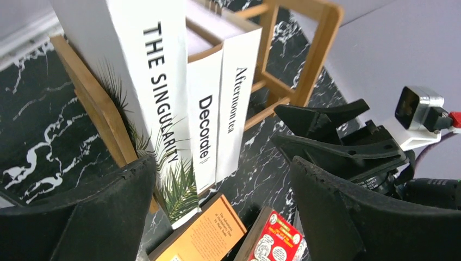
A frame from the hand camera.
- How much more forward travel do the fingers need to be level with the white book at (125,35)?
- To be level with the white book at (125,35), the gripper must still advance 1.1 inches.
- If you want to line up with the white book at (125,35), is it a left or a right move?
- To center on the white book at (125,35), the arm must translate left.
